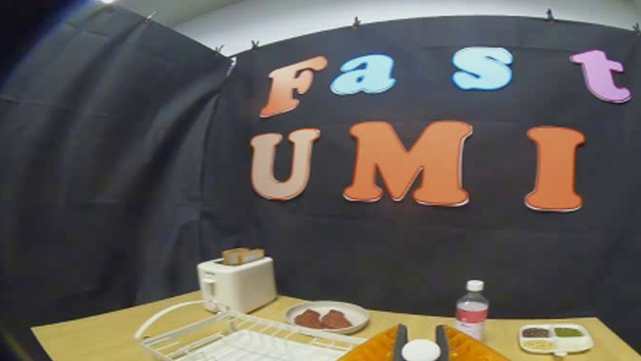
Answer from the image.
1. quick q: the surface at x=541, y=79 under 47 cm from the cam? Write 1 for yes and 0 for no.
0
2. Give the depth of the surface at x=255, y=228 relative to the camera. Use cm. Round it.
115
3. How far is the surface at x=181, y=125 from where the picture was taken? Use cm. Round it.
121
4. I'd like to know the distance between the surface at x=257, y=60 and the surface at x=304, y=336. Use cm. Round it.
122
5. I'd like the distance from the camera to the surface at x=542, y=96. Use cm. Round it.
74
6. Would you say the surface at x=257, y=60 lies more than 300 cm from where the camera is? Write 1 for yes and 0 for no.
0
